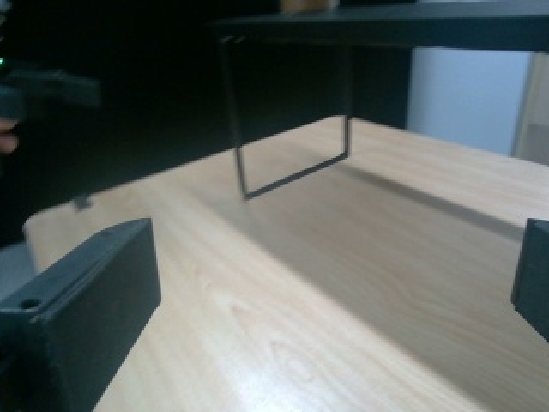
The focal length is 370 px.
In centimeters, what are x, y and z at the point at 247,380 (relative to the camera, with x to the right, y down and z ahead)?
(-2.2, 14.8, 31.8)

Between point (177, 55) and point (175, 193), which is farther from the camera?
point (177, 55)

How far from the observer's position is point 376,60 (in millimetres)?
1627

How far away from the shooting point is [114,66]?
108.1cm

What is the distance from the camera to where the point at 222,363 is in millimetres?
338

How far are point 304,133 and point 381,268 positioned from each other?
1.835 ft

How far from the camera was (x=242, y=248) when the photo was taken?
49.8 cm

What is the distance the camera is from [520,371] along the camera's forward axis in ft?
0.962

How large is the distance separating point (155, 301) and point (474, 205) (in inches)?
21.93

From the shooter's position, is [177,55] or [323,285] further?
[177,55]

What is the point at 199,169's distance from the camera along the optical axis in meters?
0.769

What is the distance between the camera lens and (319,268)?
0.443 metres

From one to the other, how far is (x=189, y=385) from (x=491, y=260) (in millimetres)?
357

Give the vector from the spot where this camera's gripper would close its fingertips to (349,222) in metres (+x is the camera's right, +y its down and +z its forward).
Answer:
(0.091, 0.017, 0.420)

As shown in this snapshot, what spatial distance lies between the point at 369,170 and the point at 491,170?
8.52 inches

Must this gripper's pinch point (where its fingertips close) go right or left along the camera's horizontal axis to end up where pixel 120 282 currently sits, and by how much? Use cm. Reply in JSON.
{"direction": "left", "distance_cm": 4.9}

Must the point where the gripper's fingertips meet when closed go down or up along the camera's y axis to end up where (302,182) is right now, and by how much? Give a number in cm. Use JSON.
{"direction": "up", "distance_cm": 4.8}

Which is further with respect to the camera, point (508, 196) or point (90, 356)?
point (508, 196)

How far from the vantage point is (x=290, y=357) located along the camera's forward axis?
334mm

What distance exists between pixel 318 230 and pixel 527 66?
1611 millimetres

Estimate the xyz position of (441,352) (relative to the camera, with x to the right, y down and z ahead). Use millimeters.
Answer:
(148, 130, 319)

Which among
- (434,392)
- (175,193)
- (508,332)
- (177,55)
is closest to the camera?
(434,392)

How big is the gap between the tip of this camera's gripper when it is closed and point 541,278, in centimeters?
5.5

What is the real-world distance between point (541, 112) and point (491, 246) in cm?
151.6

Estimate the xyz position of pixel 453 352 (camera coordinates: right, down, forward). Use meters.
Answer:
(0.158, 0.130, 0.317)

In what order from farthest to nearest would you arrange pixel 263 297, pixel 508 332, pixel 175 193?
pixel 175 193 > pixel 263 297 > pixel 508 332

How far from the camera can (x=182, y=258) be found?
0.490 m
